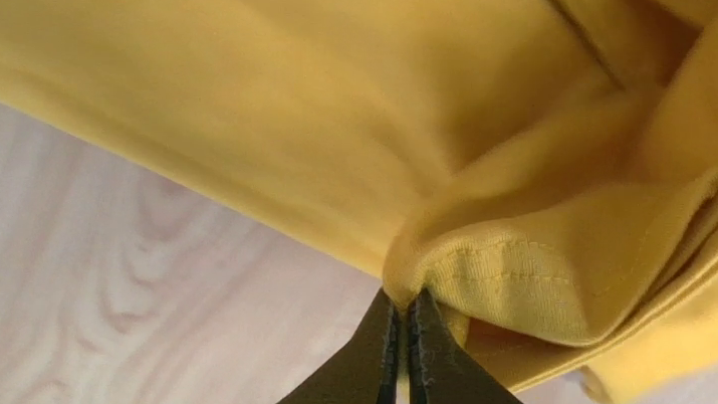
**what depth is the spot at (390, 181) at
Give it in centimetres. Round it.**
19 centimeters

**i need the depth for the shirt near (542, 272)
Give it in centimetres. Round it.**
13 centimeters

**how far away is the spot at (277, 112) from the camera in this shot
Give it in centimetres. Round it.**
18 centimeters

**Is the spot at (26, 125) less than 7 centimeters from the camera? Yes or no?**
No

